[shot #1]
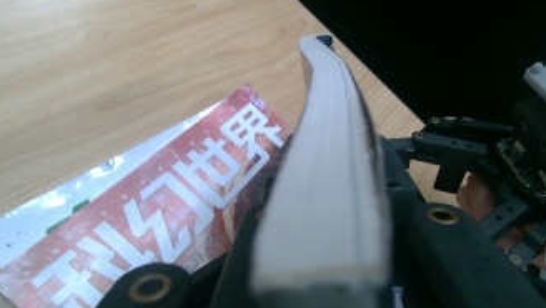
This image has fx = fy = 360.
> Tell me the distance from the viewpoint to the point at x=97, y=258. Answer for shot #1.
About 0.182 m.
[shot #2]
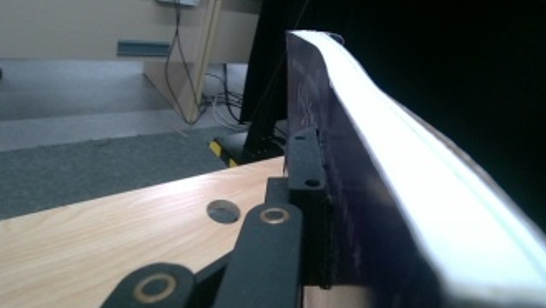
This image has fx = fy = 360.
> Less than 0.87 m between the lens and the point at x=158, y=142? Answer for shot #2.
No.
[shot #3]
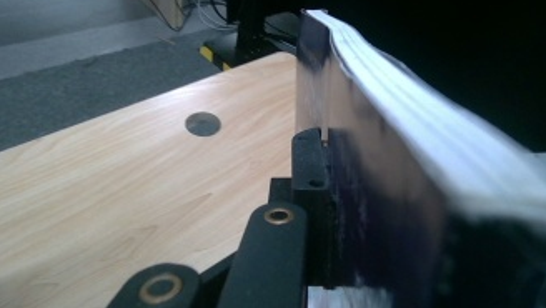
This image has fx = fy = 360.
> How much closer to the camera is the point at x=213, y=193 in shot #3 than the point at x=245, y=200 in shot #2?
0.121 m.
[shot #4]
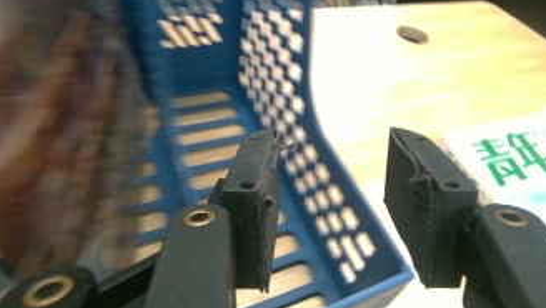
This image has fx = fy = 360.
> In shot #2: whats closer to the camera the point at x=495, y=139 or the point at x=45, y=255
The point at x=45, y=255.
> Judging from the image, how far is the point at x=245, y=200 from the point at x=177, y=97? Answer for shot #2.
About 1.395 m.
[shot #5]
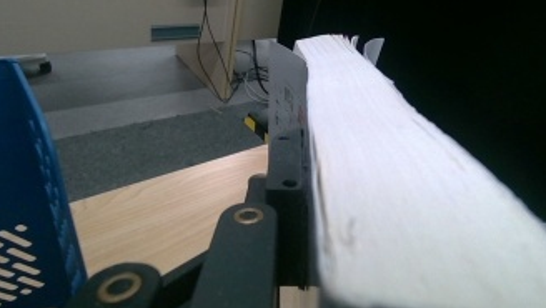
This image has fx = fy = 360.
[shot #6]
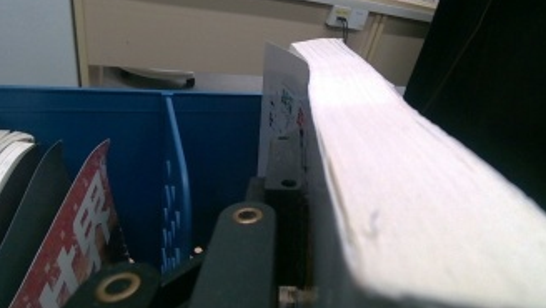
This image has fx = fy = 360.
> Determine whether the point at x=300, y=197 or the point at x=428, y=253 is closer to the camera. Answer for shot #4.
The point at x=428, y=253.
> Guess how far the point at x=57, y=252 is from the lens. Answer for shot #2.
About 0.413 m.
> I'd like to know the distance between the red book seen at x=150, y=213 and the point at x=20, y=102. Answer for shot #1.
About 0.112 m.
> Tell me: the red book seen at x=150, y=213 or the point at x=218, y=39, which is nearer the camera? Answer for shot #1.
The red book seen at x=150, y=213.
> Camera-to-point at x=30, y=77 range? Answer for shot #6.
About 1.289 m.
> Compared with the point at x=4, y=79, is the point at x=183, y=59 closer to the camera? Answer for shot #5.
No.
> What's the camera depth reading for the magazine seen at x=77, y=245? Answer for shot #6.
About 0.153 m.
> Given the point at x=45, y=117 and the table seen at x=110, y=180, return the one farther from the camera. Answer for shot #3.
The point at x=45, y=117.
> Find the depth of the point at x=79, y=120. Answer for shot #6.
About 0.194 m.
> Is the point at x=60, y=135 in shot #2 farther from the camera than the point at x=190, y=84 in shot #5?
No.
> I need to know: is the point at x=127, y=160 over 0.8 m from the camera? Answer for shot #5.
Yes.
